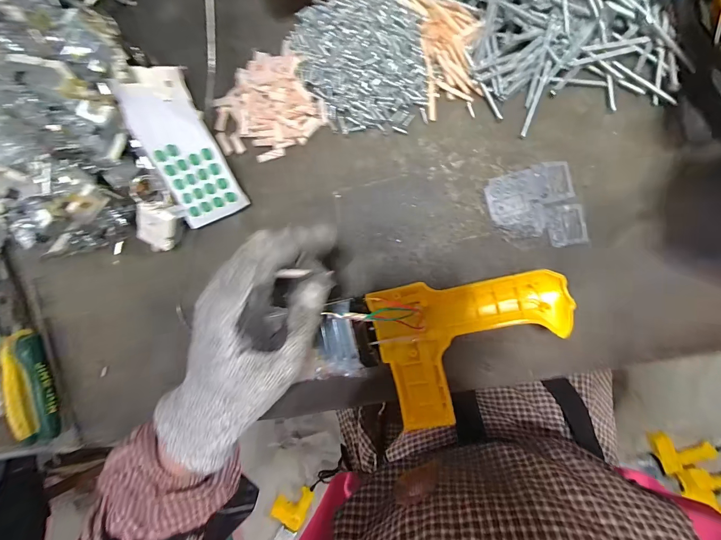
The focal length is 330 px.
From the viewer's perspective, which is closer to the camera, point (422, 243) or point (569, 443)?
point (422, 243)

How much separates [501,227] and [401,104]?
13.6 cm

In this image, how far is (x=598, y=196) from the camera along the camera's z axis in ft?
0.908

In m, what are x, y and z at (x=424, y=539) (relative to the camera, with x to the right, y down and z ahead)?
(0.046, 0.195, 0.241)

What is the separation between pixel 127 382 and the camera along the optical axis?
36.1 centimetres

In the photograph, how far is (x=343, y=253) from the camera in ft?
1.005

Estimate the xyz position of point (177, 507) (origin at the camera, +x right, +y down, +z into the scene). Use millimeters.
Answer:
(-119, 154, 216)

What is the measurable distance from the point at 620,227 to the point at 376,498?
32.5 centimetres

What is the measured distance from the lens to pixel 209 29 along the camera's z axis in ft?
0.871

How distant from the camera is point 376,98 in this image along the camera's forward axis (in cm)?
29.0

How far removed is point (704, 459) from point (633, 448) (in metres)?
0.165

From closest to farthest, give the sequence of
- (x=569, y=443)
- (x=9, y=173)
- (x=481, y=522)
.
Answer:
(x=481, y=522) → (x=9, y=173) → (x=569, y=443)

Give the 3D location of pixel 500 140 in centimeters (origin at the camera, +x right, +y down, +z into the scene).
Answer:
(12.0, -11.1, 28.6)

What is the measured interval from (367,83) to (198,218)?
0.193 meters

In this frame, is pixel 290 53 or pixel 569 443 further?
pixel 569 443

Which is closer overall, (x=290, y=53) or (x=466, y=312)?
(x=466, y=312)

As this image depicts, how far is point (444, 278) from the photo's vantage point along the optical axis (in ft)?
0.977

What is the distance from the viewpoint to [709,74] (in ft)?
0.813

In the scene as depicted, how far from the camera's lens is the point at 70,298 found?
34.6 cm

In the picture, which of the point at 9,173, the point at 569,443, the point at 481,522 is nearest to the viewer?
the point at 481,522

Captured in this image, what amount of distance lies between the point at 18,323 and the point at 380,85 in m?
0.429

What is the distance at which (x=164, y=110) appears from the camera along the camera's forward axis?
0.266 m

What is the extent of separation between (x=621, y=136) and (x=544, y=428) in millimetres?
321
